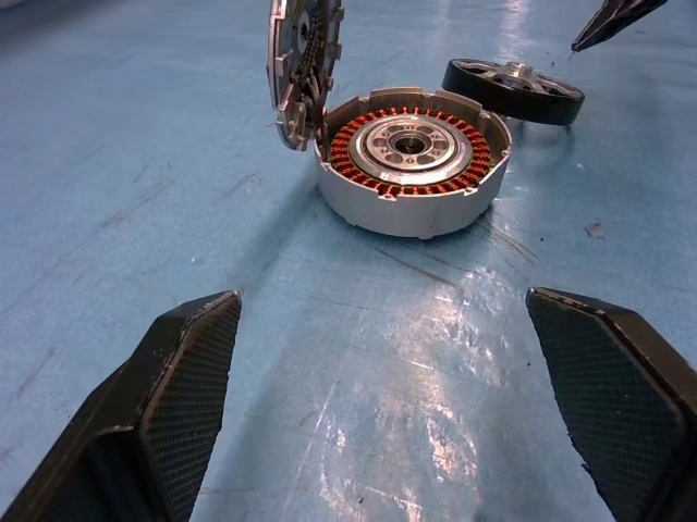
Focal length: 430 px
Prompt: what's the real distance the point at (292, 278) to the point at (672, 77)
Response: around 12.6 inches

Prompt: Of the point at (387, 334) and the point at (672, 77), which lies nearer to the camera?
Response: the point at (387, 334)

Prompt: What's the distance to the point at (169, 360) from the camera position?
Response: around 2.7 inches

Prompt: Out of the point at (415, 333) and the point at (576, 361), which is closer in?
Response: the point at (576, 361)

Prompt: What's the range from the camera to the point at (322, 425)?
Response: around 5.5 inches

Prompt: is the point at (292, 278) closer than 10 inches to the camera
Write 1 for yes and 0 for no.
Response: 1

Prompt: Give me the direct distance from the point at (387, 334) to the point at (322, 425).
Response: around 1.7 inches

